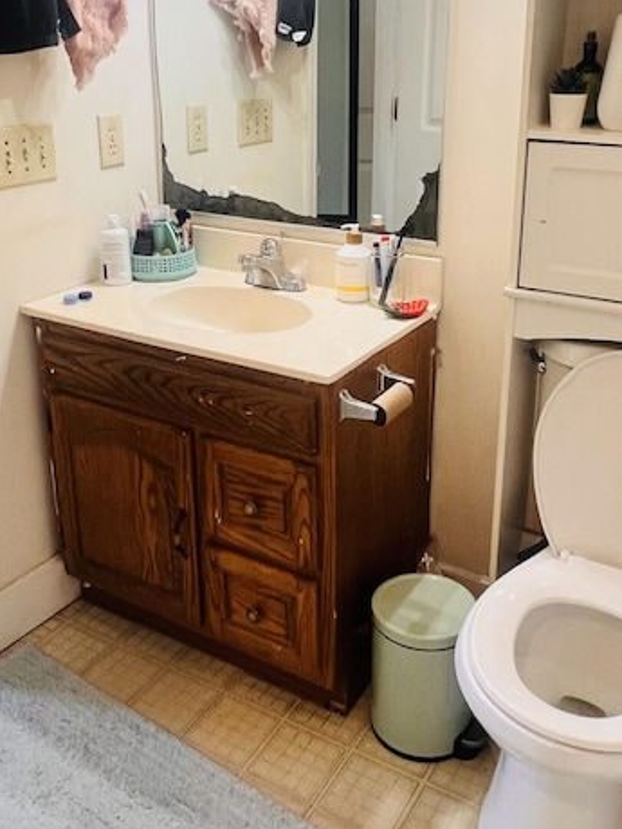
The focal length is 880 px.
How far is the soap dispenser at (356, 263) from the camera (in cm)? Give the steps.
Opposite edges: (353, 224), (353, 303)
Real size ≈ 17.4 cm
Size in the image = 303 − 224 = 79 px
Depth = focal length × real size / size in the image = 880 × 17.4 / 79 = 193.8 cm
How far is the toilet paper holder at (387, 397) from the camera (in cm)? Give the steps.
Opposite edges: (341, 420), (411, 378)
Real size ≈ 14.8 cm
Size in the image = √((411 − 341)² + (420 − 378)²) = 82 px
Depth = focal length × real size / size in the image = 880 × 14.8 / 82 = 158.8 cm
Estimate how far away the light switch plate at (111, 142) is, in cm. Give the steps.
Opposite edges: (109, 115), (112, 169)
Real size ≈ 13.1 cm
Size in the image = √((112 − 109)² + (169 − 115)²) = 54 px
Depth = focal length × real size / size in the image = 880 × 13.1 / 54 = 213.5 cm
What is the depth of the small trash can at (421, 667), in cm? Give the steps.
Opposite edges: (422, 572), (420, 761)
Real size ≈ 36.8 cm
Size in the image = √((422 − 420)² + (761 − 572)²) = 189 px
Depth = focal length × real size / size in the image = 880 × 36.8 / 189 = 171.3 cm
